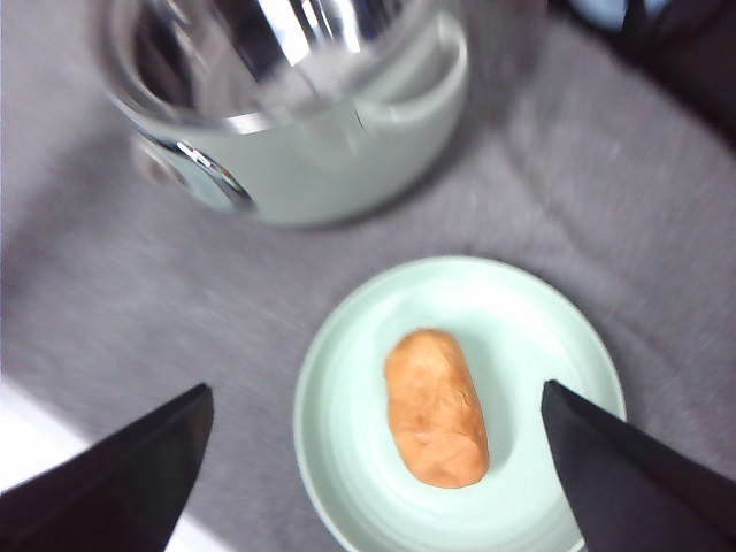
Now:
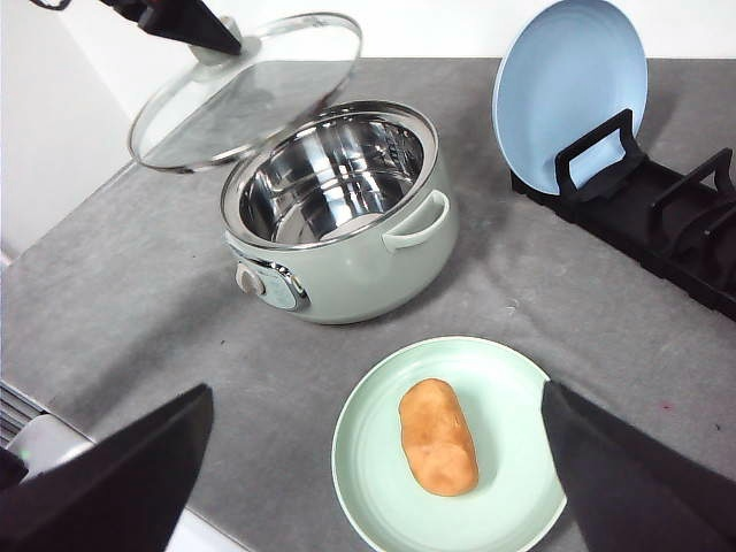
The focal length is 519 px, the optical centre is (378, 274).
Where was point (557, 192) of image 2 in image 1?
[620, 21]
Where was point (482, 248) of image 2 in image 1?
[499, 108]
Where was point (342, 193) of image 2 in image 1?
[293, 16]
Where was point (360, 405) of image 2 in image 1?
[331, 350]
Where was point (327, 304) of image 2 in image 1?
[278, 205]
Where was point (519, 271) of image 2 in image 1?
[552, 150]
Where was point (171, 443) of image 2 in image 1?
on the gripper
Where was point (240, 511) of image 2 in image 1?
hidden
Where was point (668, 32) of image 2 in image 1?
out of view
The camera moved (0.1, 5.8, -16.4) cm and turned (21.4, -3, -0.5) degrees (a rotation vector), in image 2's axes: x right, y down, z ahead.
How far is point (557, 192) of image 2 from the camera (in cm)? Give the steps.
Same point in image 1: (620, 21)
Lens distortion: small
Corrected for the turn = (620, 21) rotated by (-21.4, 3, 0.5) degrees = (629, 231)
Parallax in x = 629 - 557 = 72 px
Pixels from centre = 629 - 378 = 251 px
Depth = (focal length * move right - pixels from centre * move ahead) / parallax = (519 * 0.1 - 251 * (-16.4)) / 72 = (51.9 - (-4116.4)) / 72 = 4168.3 / 72 = 57.9 cm
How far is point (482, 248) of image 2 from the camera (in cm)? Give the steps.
Same point in image 1: (499, 108)
Lens distortion: small
Corrected for the turn = (499, 108) rotated by (-21.4, 3, 0.5) degrees = (523, 308)
Parallax in y = 308 - 248 = 60 px
Pixels from centre = 308 - 274 = 34 px
Depth = (focal length * move down - pixels from centre * move ahead) / parallax = (519 * 5.8 - 34 * (-16.4)) / 60 = (3010.2 - (-557.6)) / 60 = 3567.8 / 60 = 59.5 cm
